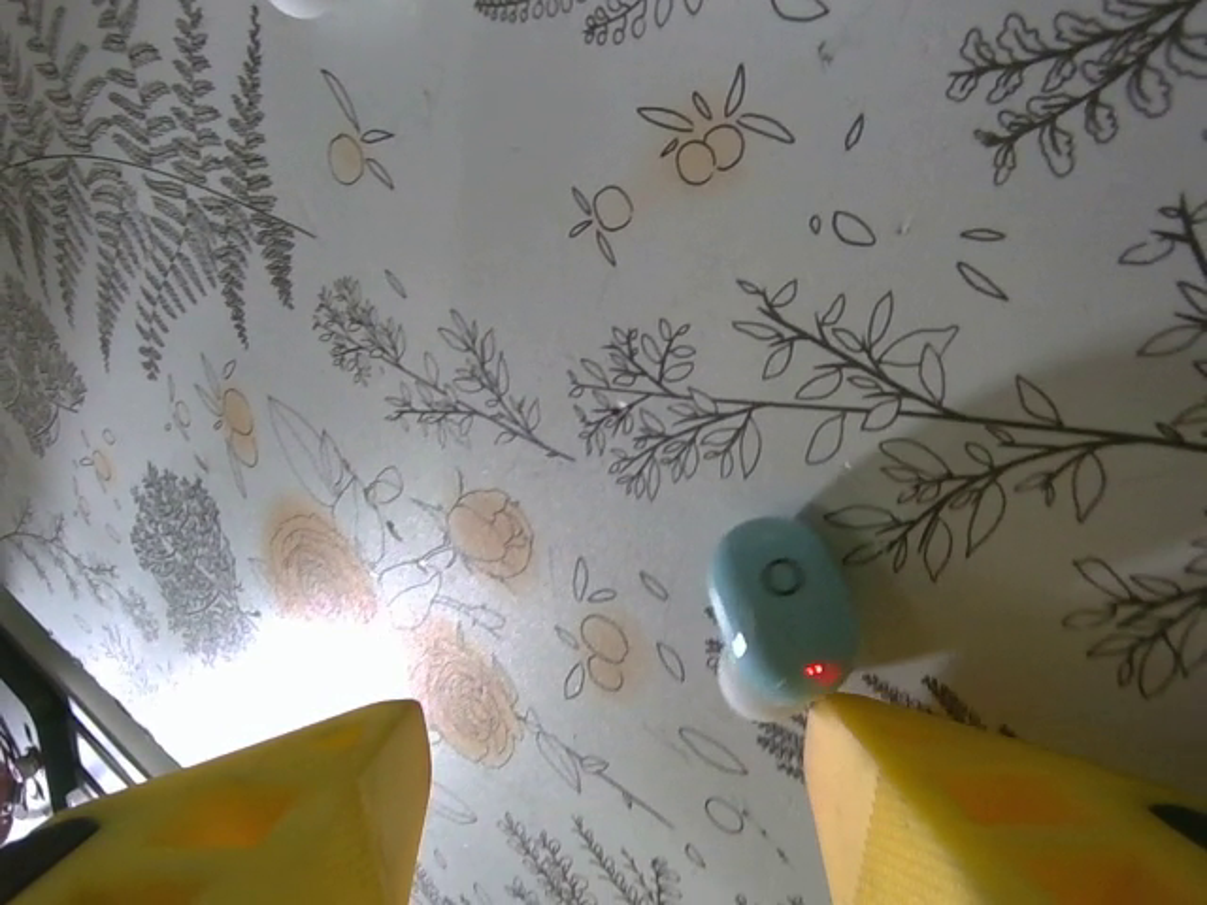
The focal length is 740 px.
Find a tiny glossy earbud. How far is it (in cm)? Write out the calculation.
Pixel: (777, 608)
Edges: (773, 517), (795, 712)
Span in the image = √((795 - 773)² + (712 - 517)²) = 196 px
Real span ≈ 2.4 cm
Distance = focal length · real span / span in the image = 740 · 2.4 / 196 = 9.1 cm
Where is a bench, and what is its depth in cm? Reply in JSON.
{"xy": [566, 227], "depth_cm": 9.9}
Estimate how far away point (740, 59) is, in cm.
8.0
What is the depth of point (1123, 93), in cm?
6.3
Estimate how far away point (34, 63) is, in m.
0.166
